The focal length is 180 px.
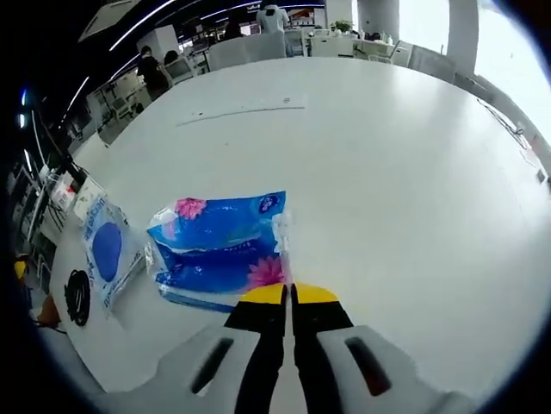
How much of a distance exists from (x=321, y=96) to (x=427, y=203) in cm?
33.6

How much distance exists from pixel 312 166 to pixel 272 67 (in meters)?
0.66

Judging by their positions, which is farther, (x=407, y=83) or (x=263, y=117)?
(x=407, y=83)

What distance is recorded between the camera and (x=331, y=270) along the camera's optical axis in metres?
0.16

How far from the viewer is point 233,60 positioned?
0.78 metres

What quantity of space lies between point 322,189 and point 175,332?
24.3 centimetres

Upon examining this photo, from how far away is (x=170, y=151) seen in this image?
0.33m

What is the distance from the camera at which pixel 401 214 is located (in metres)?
0.18

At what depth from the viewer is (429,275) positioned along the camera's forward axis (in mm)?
135

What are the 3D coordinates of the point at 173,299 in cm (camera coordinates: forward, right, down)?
(15.3, -12.3, 10.9)

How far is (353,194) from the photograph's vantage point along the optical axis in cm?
20.7

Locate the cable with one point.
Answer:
(77, 297)

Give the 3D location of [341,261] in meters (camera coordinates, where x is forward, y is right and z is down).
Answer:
(0.164, 0.056, 0.058)

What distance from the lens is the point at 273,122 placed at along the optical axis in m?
0.32

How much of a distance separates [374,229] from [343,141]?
0.510 ft

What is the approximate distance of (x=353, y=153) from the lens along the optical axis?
24.9 centimetres

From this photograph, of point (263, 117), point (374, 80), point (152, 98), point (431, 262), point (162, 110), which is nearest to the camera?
point (431, 262)

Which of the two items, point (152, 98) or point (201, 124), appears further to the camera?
point (152, 98)
